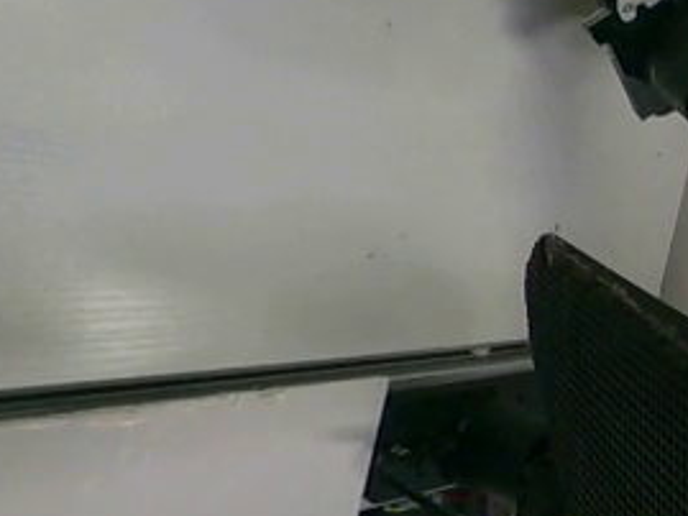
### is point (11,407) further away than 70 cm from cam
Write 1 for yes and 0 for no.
0

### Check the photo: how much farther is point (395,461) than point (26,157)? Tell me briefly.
That's about 24.2 cm.

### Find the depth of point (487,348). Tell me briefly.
Somewhere near 71.8 cm.

